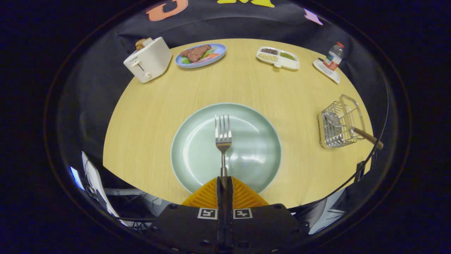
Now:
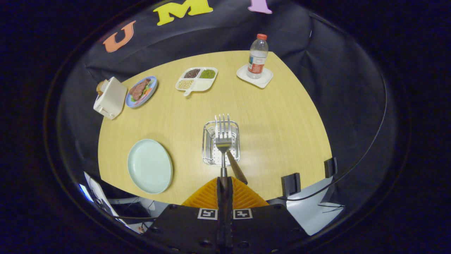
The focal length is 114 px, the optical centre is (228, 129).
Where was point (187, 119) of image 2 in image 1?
[284, 91]
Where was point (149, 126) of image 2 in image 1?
[223, 90]
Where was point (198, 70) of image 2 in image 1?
[276, 51]
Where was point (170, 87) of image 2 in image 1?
[245, 57]
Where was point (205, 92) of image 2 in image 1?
[294, 71]
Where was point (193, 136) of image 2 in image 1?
[297, 111]
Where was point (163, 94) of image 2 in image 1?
[237, 60]
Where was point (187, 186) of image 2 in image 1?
[290, 179]
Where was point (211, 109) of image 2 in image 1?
[307, 88]
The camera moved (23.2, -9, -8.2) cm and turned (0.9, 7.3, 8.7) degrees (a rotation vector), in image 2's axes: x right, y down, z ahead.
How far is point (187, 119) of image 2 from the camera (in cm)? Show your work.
Match in image 1: (284, 91)
Lens distortion: too large to triangulate
Depth by eye ~ 35.9 cm
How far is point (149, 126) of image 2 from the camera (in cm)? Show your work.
Match in image 1: (223, 90)
Lens distortion: too large to triangulate
Depth by eye ~ 35.5 cm
